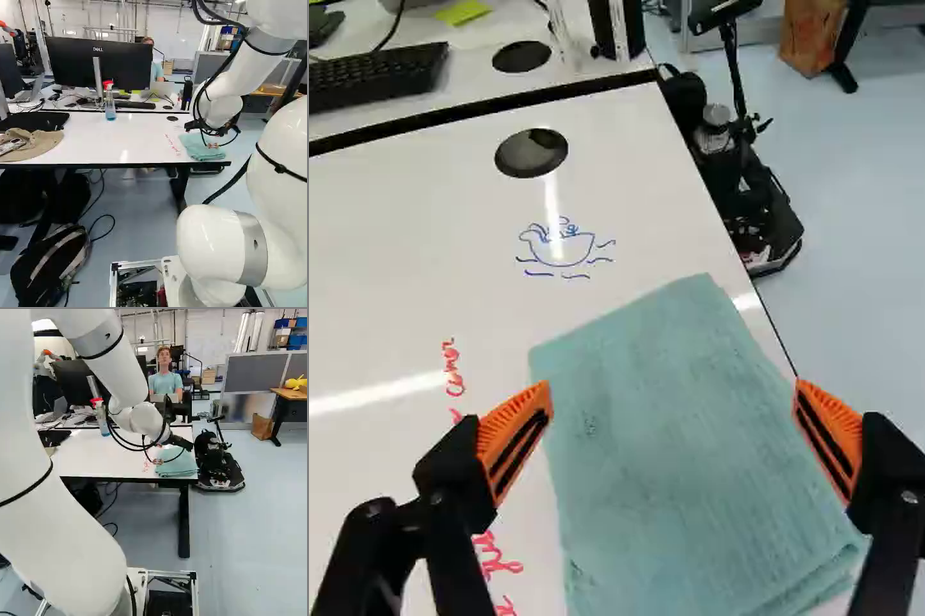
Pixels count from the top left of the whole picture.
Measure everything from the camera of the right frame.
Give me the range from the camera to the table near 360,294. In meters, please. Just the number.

0.345

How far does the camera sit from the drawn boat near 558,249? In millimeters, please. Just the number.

335

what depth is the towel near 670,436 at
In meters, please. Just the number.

0.220

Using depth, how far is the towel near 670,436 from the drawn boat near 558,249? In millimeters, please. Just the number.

217

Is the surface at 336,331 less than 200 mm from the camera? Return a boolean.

false

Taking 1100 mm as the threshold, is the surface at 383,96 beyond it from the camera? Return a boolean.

false

